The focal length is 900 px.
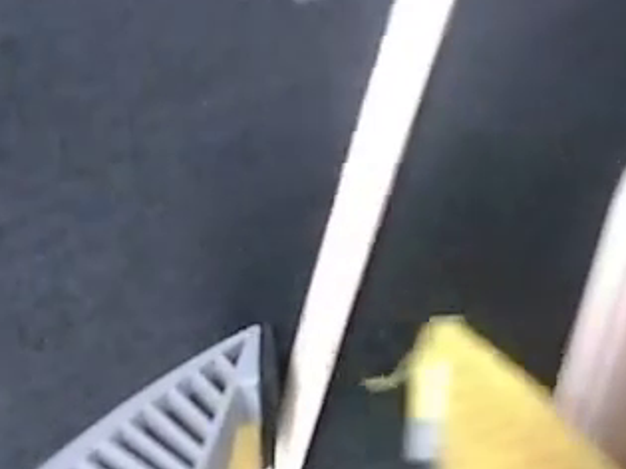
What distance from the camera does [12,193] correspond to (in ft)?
0.409

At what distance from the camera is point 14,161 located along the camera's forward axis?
0.404ft

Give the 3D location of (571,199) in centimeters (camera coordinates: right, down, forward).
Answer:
(3.7, -0.5, 12.8)

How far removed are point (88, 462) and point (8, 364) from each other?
1.47 inches

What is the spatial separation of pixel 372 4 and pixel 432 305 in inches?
1.73

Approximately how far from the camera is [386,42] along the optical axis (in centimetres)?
12.0

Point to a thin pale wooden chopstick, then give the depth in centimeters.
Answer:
(384,148), 12.4 centimeters

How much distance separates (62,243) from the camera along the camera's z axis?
127 millimetres

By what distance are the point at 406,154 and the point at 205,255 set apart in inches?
1.24

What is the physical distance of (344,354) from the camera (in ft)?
0.440

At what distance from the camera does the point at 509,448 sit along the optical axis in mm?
105

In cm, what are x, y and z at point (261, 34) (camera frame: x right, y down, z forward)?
(-0.7, -2.6, 11.9)

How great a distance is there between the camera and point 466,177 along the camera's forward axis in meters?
0.126

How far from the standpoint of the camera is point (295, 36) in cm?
11.9

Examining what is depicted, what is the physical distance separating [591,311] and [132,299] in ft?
0.221
